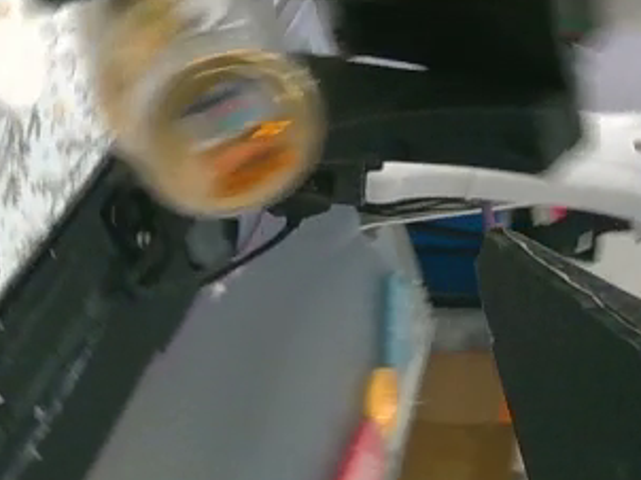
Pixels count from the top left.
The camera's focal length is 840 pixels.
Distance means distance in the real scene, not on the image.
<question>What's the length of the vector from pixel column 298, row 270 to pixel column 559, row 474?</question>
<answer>Just about 0.653 m.</answer>
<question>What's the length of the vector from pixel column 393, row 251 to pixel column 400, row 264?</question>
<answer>Just about 0.023 m.</answer>
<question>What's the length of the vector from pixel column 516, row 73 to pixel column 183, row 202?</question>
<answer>Just about 0.094 m.</answer>
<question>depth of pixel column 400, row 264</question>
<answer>About 1.026 m from the camera.</answer>
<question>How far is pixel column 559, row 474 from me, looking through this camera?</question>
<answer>0.119 m or so.</answer>
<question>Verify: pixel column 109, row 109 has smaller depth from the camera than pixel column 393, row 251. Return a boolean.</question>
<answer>True</answer>
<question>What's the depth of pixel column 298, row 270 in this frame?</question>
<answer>It's roughly 0.770 m from the lens.</answer>
